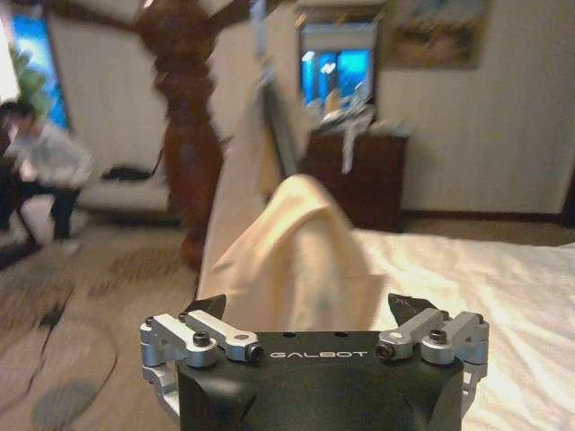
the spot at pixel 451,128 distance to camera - 328.4 cm
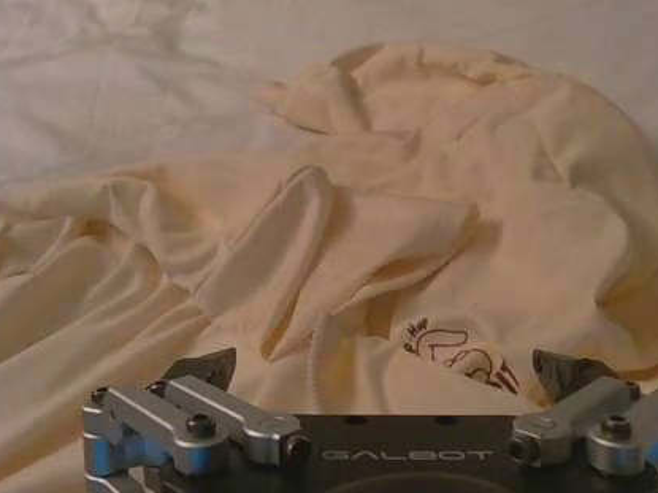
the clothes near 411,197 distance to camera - 41.6 cm
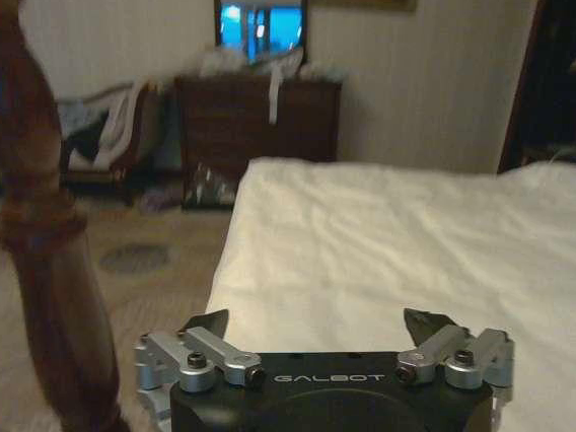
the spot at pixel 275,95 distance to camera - 284.5 cm
